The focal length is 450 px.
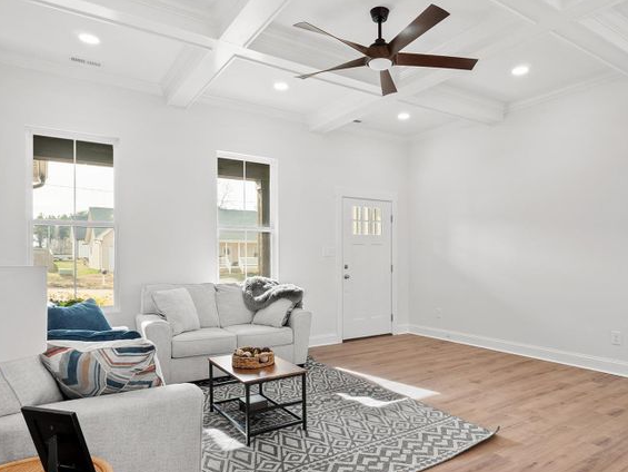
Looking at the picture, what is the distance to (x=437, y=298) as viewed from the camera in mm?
6132

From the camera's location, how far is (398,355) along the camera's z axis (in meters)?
5.10

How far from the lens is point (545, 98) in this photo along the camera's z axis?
4.79 meters

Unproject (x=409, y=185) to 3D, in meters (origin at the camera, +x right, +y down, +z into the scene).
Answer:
(1.46, -0.75, 6.68)

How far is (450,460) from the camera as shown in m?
2.52

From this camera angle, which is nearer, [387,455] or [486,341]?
[387,455]

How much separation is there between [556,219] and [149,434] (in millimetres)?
4458

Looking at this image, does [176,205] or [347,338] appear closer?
[176,205]

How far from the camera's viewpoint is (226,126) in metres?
5.34

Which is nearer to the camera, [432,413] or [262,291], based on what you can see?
[432,413]

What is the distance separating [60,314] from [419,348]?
3.81 metres

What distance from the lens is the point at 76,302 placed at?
179 inches

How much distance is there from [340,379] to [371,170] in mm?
3178

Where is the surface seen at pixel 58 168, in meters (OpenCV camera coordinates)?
(-2.40, -0.63, 4.64)

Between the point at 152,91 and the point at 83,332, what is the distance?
3.23 m

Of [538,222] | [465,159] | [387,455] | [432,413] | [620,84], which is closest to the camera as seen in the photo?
[387,455]

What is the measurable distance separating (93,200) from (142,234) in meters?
0.55

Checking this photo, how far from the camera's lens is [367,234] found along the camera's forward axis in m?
6.28

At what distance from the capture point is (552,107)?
476 cm

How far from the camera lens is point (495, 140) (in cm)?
540

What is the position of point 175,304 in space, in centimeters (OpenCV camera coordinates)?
(-129, 65, 443)

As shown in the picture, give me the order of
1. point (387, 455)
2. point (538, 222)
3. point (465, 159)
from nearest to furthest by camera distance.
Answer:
point (387, 455)
point (538, 222)
point (465, 159)

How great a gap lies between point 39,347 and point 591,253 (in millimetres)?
4709
